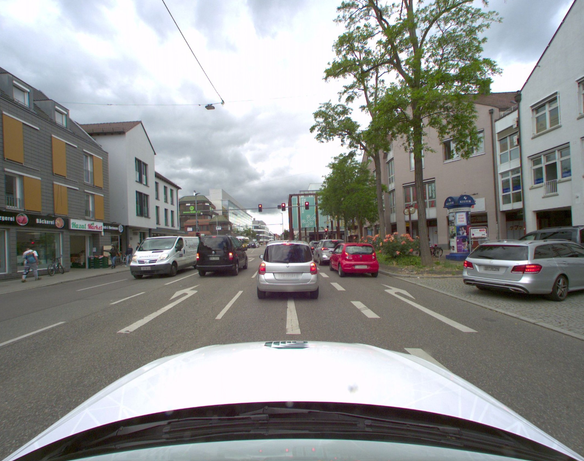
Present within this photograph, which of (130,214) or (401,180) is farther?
(401,180)

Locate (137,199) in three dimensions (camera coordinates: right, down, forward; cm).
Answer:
(-1504, -297, 2536)

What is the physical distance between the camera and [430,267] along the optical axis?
40.7ft

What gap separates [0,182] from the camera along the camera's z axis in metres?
12.5

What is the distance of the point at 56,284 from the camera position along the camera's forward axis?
11.5 metres

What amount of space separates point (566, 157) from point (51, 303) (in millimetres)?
26621

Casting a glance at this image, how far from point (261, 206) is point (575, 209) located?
27.9 metres

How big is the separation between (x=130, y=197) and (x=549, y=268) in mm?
27197

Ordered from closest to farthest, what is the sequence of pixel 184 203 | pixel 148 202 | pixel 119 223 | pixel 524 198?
1. pixel 524 198
2. pixel 119 223
3. pixel 148 202
4. pixel 184 203

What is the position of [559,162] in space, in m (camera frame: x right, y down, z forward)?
(17.01, -4.27, 17.78)

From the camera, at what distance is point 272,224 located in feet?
215

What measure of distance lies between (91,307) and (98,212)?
16341 millimetres

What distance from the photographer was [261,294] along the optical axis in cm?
703

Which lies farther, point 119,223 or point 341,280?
point 119,223

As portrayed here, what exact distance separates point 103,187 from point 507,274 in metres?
24.3

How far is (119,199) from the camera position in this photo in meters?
23.0

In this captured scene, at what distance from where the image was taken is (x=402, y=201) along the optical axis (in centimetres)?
2986

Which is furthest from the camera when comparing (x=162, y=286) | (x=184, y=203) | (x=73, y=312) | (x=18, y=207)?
(x=184, y=203)

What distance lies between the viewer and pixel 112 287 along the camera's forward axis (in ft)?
31.8

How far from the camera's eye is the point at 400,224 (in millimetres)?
29925

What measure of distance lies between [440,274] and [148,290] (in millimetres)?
10754

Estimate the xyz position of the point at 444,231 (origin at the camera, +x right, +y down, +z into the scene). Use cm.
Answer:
(1493, 19, 2677)

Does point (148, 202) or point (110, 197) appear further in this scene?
point (148, 202)
